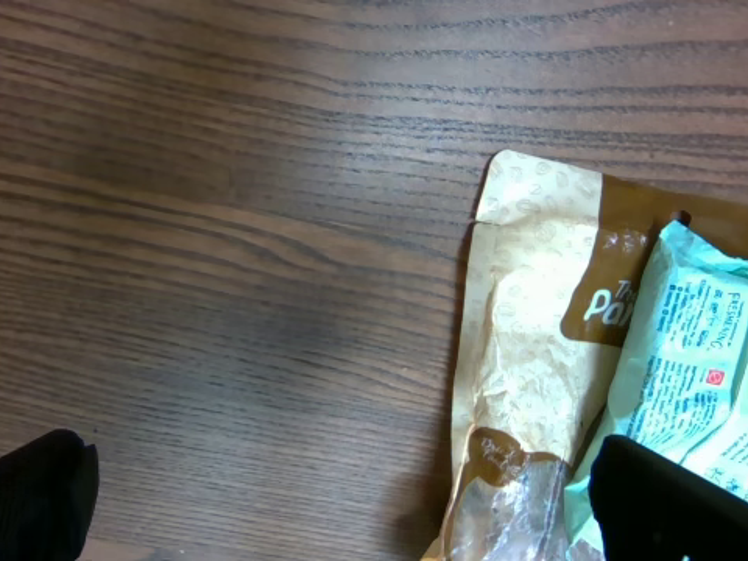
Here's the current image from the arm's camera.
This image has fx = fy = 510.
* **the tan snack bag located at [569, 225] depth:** 188 millimetres
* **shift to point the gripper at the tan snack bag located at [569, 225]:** Right by 90 millimetres and up by 8 millimetres
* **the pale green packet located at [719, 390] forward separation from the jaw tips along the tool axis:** 70 millimetres
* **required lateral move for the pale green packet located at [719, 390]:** Right
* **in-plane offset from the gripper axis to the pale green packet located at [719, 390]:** Right by 136 millimetres and down by 39 millimetres
